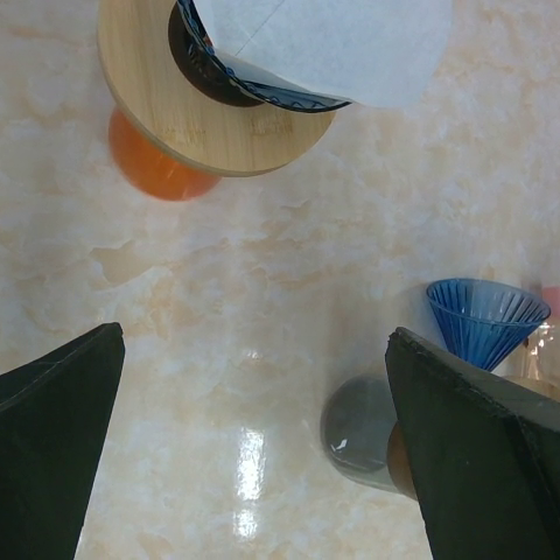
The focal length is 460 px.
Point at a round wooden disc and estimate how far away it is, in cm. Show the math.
Position in the image: (225, 140)
Opposite edges: (98, 26), (290, 161)
Size in pixels = sqrt((290 - 98)**2 + (161 - 26)**2) = 235 px
Real size ~ 10.0 cm
Distance from the camera = focal length * real size / size in pixels = 460 * 10.0 / 235 = 19.6 cm
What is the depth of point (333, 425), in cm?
37.3
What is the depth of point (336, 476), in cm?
37.6
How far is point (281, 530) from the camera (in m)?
0.36
